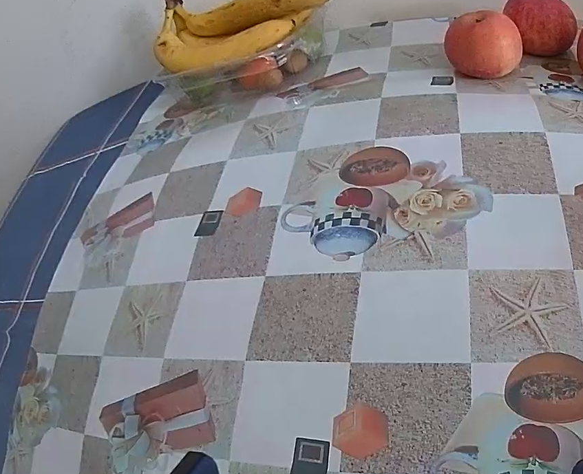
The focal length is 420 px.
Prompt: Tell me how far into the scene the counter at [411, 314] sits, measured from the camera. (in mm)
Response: 231 mm.

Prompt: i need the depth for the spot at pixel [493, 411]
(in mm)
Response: 180 mm.

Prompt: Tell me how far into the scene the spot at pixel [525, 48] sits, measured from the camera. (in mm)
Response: 357 mm.

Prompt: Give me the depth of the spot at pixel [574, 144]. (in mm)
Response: 262 mm.

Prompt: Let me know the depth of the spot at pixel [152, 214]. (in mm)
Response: 375 mm.

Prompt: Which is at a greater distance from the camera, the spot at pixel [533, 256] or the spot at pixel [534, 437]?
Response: The spot at pixel [533, 256].

